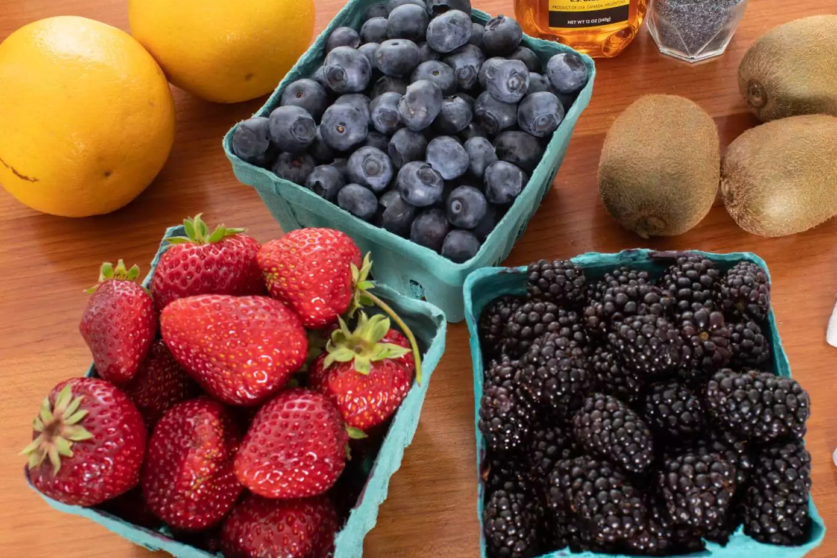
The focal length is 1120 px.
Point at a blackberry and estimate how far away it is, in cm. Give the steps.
Pixel: (779, 496)
Edges: (771, 543), (787, 443)
Apparent span = sqrt((787 - 771)^2 + (543 - 443)^2) = 101 px
Actual span: about 3.2 cm
Distance = focal length * actual span / apparent span = 1120 * 3.2 / 101 = 35.5 cm
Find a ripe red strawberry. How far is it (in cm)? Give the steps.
Pixel: (234, 344)
Edges: (161, 323), (304, 361)
Apparent span = sqrt((304 - 161)^2 + (361 - 323)^2) = 148 px
Actual span: about 4.7 cm
Distance = focal length * actual span / apparent span = 1120 * 4.7 / 148 = 35.6 cm
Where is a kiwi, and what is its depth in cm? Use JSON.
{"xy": [810, 68], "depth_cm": 48.7}
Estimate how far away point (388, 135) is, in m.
0.450
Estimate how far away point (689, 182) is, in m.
0.457
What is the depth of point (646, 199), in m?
0.460
